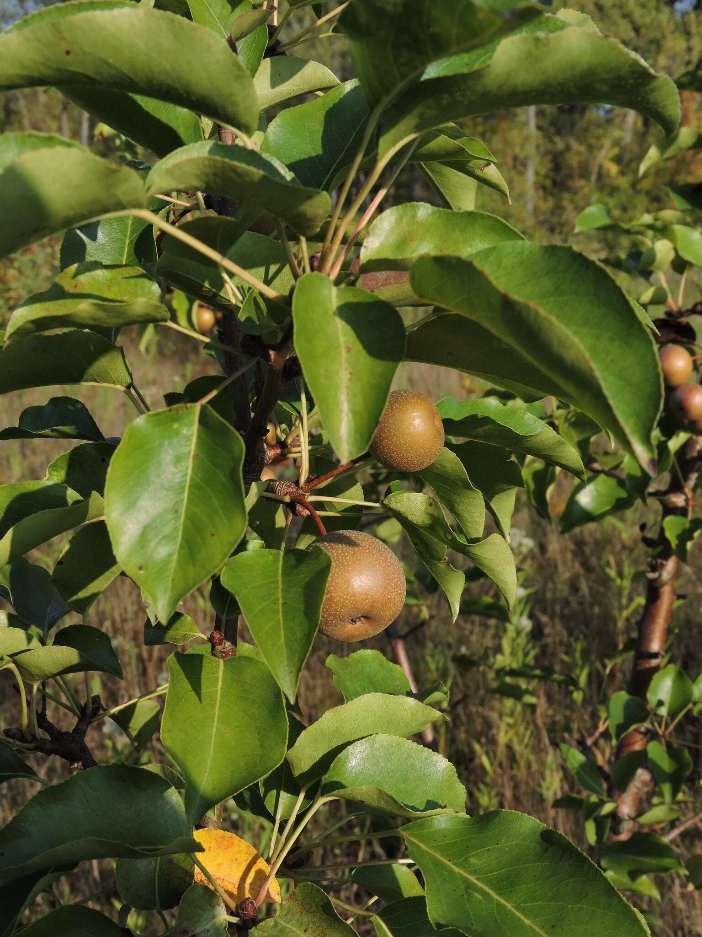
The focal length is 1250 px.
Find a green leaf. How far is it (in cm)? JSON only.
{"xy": [532, 81], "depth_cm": 30.3}
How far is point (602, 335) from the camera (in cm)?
29.3
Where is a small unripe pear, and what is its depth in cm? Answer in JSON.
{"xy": [359, 586], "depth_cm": 38.1}
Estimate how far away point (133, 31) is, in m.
0.30
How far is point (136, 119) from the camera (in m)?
0.35
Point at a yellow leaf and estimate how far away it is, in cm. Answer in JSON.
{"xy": [233, 866], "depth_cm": 38.1}
